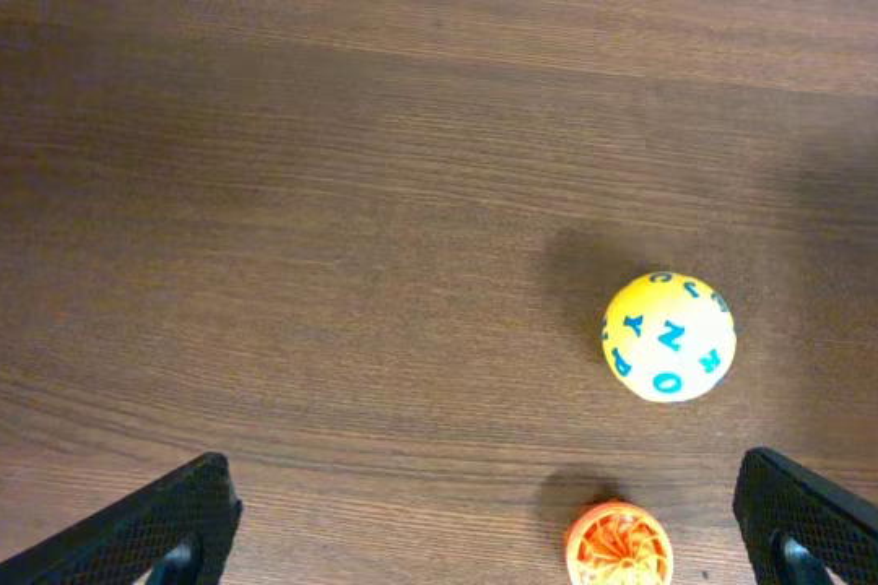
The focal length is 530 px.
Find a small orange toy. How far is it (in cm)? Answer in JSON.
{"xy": [617, 543], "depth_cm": 25.8}
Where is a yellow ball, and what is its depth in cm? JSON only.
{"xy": [669, 327], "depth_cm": 24.5}
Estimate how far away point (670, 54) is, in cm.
35.3
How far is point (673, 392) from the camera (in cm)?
25.3
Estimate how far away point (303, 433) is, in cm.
29.6
